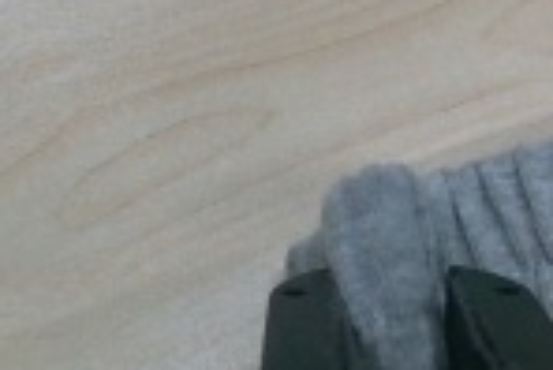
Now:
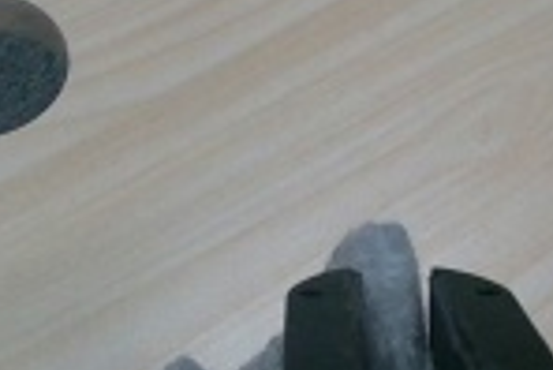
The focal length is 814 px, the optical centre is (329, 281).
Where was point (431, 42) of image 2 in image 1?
out of view
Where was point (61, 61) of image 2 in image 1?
out of view
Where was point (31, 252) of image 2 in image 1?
out of view
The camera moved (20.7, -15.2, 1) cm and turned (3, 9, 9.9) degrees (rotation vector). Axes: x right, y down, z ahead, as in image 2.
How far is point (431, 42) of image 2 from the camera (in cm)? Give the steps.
In image 1: out of view, so can't triangulate
Depth by eye ≈ 25.5 cm
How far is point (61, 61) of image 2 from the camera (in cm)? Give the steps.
In image 1: out of view, so can't triangulate
Depth by eye ≈ 23.9 cm
